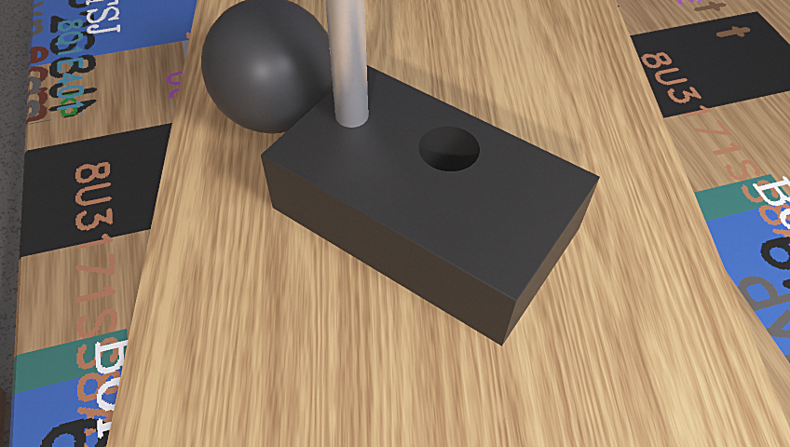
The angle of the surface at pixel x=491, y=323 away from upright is 0 deg.
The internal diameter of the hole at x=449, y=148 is 3 centimetres.
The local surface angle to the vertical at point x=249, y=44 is 55 deg.
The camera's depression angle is 54 deg.
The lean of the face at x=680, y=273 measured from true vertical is 90 deg.
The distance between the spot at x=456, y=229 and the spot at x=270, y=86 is 11 centimetres.
